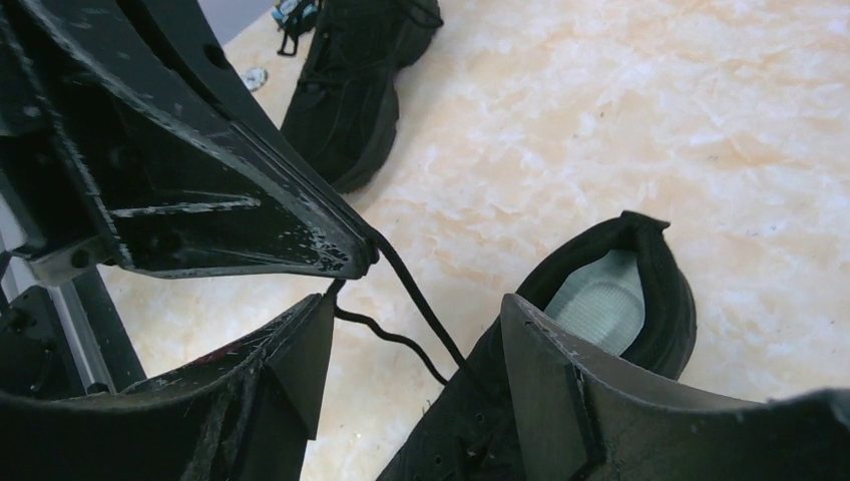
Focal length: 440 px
- Report the 3D vector pointing from the gripper's fingertips to the smooth pale insole. Axes: x right, y down, z forward. Units: inches.
= 3.7, 0.5, 2.9
- What is the vector from the point where the gripper's fingertips close together to the shoe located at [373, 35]? Camera axes: x right, y down, z forward. Unit: inches.
= -1.6, -7.9, 8.9
